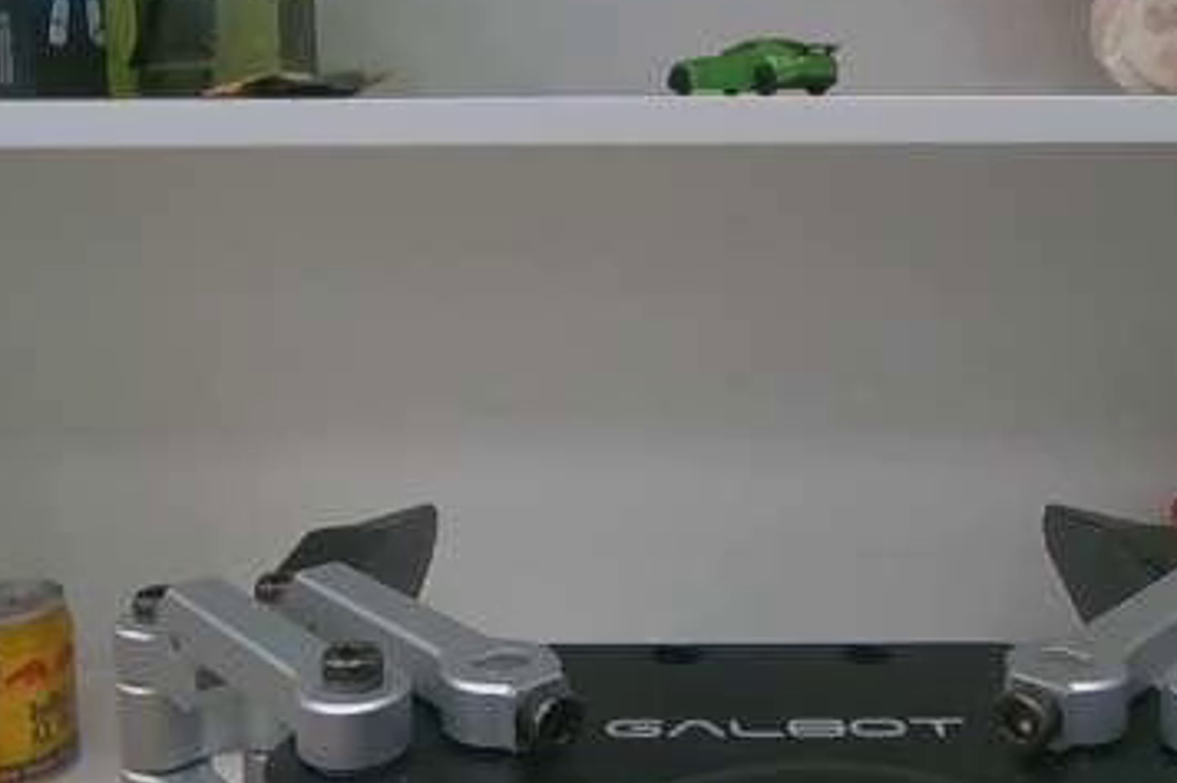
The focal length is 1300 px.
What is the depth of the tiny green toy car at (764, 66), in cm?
60.3
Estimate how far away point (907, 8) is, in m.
0.726
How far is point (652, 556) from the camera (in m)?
0.768
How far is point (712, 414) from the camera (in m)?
0.758
